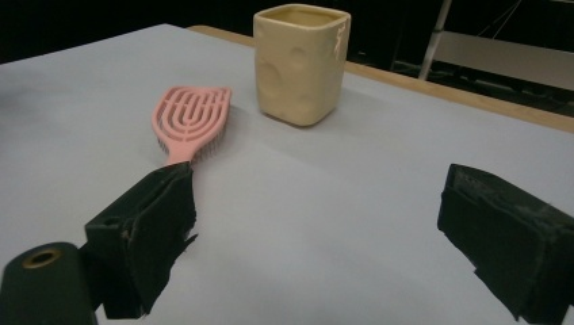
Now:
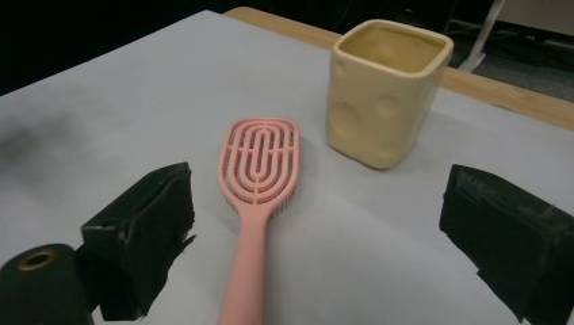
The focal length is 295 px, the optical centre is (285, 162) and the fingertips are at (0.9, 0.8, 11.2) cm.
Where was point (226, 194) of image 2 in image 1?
[159, 135]
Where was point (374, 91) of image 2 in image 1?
[286, 46]
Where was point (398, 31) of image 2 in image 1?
[312, 12]
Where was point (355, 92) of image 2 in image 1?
[273, 51]
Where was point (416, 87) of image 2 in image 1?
[317, 39]
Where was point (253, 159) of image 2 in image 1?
[187, 110]
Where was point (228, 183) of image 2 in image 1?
[161, 127]
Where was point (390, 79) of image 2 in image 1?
[295, 32]
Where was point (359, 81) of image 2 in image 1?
[275, 40]
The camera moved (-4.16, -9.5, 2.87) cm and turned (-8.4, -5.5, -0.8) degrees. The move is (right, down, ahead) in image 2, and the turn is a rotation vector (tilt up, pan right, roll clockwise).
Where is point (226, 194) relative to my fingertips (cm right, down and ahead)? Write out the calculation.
In image 1: (159, 135)
Lens distortion: small
With the camera's turn undone = (159, 135) rotated by (8.4, 5.5, 0.8) degrees = (189, 91)
Parallax in y = 91 - 194 = -103 px
Pixels from centre = 91 - 162 = -71 px
Depth = (focal length * move down - pixels from centre * move ahead) / parallax = (295 * (-9.5) - (-71) * 2.87) / (-103) = (-2802.5 - (-203.77)) / (-103) = -2598.73 / (-103) = 25.2 cm
Right of the camera = (x - centre x) * depth / focal length = (226 - 285) * 25.2 / 295 = -5.0 cm
Down from the camera = (y - centre y) * depth / focal length = (194 - 162) * 25.2 / 295 = 2.7 cm
From the fingertips = (right, down, depth) - fingertips = (-5.0, 2.7, 25.2) - (0.9, 0.8, 11.2) = (-5.9, 1.9, 14.0) cm
Would closing now pinch that exact spot? no
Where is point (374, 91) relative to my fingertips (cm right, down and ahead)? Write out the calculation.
In image 1: (286, 46)
Lens distortion: small
With the camera's turn undone = (286, 46) rotated by (8.4, 5.5, 0.8) degrees = (318, -8)
Parallax in y = -8 - 91 = -99 px
Pixels from centre = -8 - 162 = -170 px
Depth = (focal length * move down - pixels from centre * move ahead) / parallax = (295 * (-9.5) - (-170) * 2.87) / (-99) = (-2802.5 - (-487.9)) / (-99) = -2314.6 / (-99) = 23.4 cm
Right of the camera = (x - centre x) * depth / focal length = (374 - 285) * 23.4 / 295 = 7.1 cm
Down from the camera = (y - centre y) * depth / focal length = (91 - 162) * 23.4 / 295 = -5.6 cm
From the fingertips = (right, down, depth) - fingertips = (7.1, -5.6, 23.4) - (0.9, 0.8, 11.2) = (6.2, -6.4, 12.2) cm
Would closing now pinch that exact spot? no
